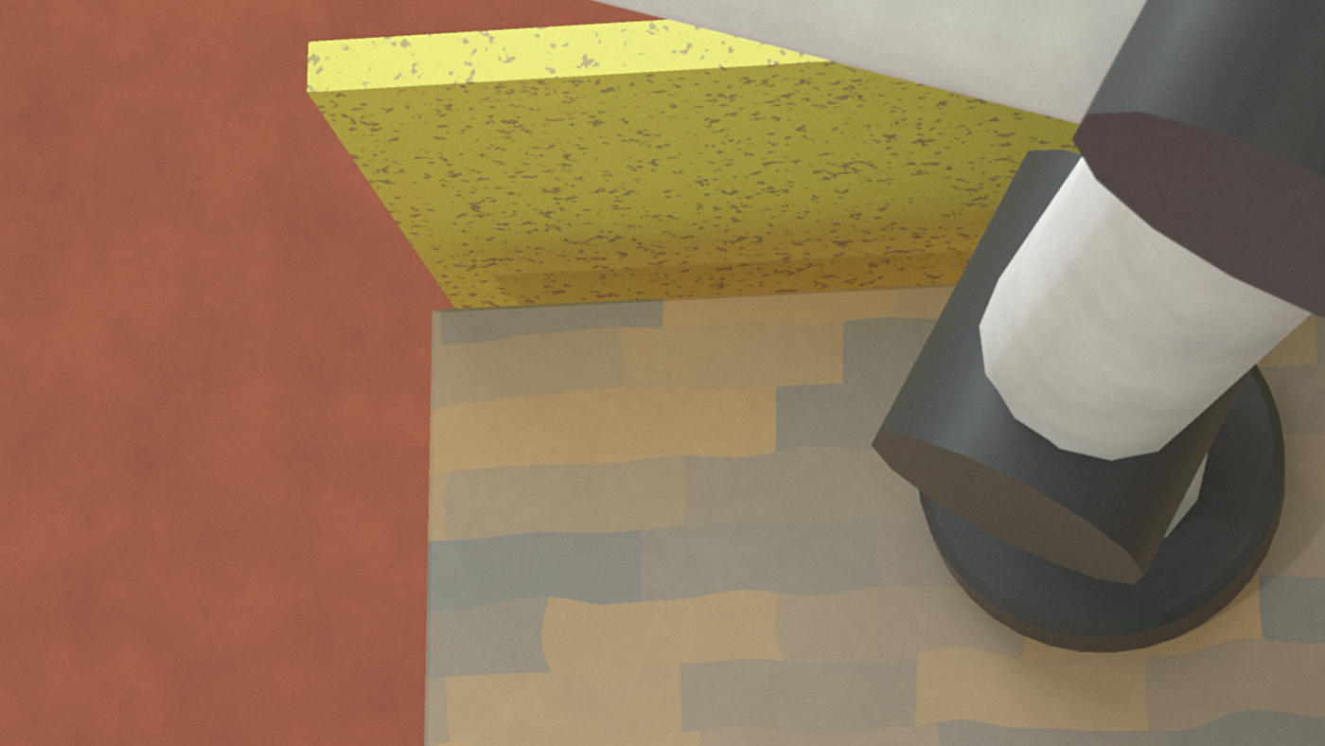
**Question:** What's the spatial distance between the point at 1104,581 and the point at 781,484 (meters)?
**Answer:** 0.14

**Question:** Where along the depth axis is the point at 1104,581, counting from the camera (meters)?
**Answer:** 1.49

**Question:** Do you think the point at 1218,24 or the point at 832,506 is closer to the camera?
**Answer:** point at 1218,24

